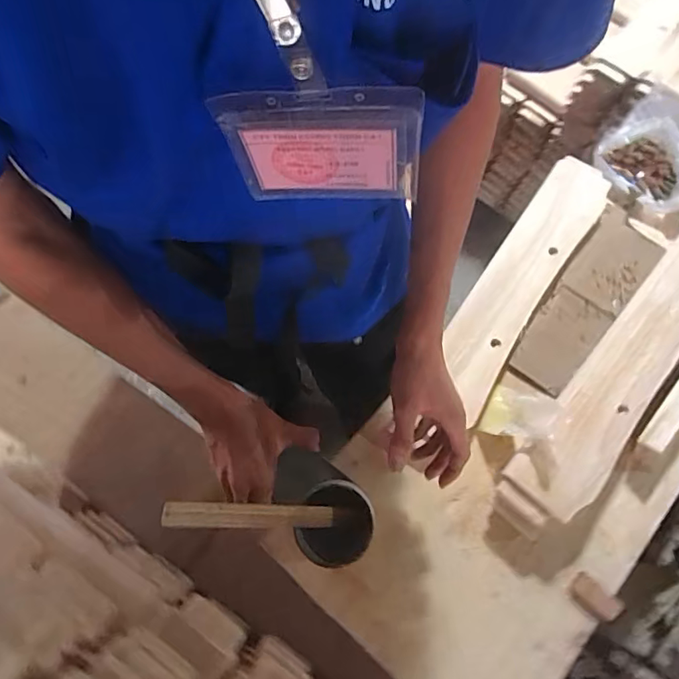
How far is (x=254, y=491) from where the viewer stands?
0.502 meters

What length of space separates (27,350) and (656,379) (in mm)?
848

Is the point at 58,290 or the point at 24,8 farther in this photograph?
the point at 58,290

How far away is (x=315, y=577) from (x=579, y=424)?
34.0 centimetres

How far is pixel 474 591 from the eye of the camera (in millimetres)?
565

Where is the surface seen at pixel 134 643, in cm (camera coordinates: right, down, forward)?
(-15.4, 23.1, 39.1)

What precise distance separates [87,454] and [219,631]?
322 mm

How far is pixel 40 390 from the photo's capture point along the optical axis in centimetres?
74.6

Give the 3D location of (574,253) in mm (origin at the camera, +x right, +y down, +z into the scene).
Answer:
(324, -117, 696)

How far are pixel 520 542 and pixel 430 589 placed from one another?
11.7cm

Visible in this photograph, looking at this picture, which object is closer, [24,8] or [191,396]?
[24,8]

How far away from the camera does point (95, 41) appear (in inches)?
8.47

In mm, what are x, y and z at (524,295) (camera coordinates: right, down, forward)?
(239, -56, 653)

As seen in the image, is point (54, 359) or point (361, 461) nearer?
point (361, 461)

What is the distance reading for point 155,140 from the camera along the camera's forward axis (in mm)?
275

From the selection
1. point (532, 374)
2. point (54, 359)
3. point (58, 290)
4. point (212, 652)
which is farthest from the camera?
point (54, 359)

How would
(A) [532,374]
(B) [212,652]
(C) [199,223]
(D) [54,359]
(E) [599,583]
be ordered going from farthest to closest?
(D) [54,359] > (A) [532,374] > (E) [599,583] > (B) [212,652] > (C) [199,223]

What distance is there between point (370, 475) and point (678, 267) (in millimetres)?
459

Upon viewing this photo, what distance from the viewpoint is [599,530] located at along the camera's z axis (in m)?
0.588

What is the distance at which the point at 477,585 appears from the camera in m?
0.567

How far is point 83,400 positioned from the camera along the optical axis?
0.758m

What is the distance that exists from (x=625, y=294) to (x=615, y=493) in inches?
10.28

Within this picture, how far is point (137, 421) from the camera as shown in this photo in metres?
0.728
